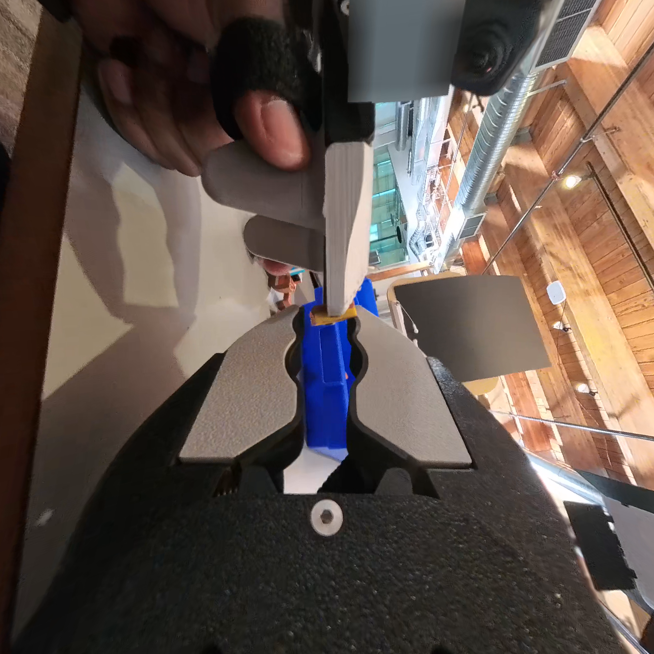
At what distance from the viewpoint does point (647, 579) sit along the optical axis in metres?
0.552

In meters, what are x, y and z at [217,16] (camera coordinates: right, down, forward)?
(-0.035, -0.100, 0.089)

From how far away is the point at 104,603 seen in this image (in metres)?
0.040

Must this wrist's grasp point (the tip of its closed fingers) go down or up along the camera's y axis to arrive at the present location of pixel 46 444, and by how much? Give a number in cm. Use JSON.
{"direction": "down", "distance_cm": 4.2}

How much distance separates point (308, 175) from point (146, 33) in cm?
9.2

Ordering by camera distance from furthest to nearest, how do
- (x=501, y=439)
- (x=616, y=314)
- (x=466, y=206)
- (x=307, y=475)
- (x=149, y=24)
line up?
(x=466, y=206) → (x=616, y=314) → (x=307, y=475) → (x=149, y=24) → (x=501, y=439)

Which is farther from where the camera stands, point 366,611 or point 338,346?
point 338,346

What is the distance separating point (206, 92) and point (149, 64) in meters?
0.025

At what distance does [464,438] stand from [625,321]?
4216mm

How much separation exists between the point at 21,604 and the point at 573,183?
413.3 cm

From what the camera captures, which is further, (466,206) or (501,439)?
(466,206)

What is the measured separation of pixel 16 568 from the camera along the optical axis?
6.8 centimetres

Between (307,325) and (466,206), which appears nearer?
(307,325)

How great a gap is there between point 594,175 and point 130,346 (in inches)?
165.20

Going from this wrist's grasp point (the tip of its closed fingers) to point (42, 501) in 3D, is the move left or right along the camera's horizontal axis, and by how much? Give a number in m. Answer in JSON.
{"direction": "left", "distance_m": 0.078}

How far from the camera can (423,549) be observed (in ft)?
0.152

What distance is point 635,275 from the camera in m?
2.682

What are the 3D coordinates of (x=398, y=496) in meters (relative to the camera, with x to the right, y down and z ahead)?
(0.014, 0.033, 0.053)

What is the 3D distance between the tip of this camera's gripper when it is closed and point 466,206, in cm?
493.6

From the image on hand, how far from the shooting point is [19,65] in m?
0.789

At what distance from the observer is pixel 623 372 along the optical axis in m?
2.865

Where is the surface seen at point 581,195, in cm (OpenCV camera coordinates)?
(286.8, -147.7, 308.7)

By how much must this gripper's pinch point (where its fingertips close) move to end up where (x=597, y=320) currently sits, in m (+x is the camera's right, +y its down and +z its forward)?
(2.988, -0.061, 2.885)

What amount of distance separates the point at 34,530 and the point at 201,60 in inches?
6.51

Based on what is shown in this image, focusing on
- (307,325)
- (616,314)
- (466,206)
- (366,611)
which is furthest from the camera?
(466,206)

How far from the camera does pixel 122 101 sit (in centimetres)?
11.6

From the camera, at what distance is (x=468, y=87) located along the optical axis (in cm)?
14.9
